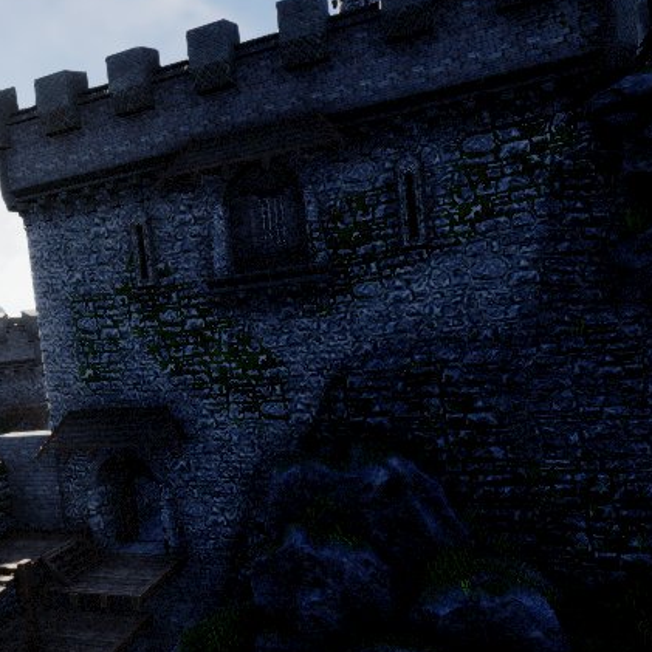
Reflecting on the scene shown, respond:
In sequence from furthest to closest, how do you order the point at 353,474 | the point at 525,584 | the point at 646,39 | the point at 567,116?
1. the point at 646,39
2. the point at 567,116
3. the point at 353,474
4. the point at 525,584

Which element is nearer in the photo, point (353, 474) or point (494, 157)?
point (353, 474)

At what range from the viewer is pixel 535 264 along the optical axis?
14.8 meters

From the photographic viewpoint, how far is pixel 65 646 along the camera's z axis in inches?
608

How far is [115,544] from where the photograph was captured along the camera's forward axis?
729 inches

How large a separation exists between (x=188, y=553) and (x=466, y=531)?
10.0 m

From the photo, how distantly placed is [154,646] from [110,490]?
615 centimetres

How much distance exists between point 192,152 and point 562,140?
10926mm

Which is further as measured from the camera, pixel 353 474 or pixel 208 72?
pixel 208 72

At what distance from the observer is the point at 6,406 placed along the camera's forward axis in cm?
3393

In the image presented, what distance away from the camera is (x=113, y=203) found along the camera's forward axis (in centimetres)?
1769

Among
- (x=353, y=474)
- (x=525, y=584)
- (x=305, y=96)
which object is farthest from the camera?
(x=305, y=96)

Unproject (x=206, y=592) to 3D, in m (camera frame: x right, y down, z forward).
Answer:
(-4.32, 9.67, 16.83)

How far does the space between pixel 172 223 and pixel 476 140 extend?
32.8ft

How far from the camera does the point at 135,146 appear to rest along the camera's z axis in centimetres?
1719

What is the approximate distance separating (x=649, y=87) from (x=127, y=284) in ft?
52.9

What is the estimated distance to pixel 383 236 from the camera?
618 inches

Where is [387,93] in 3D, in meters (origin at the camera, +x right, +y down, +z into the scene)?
(1.73, -6.66, 15.33)

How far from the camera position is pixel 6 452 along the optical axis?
61.8ft

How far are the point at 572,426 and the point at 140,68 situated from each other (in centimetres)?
1712

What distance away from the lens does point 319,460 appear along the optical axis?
1387 cm

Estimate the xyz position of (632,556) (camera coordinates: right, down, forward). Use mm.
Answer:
(7879, 6007, 12919)

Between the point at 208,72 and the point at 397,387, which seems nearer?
the point at 397,387
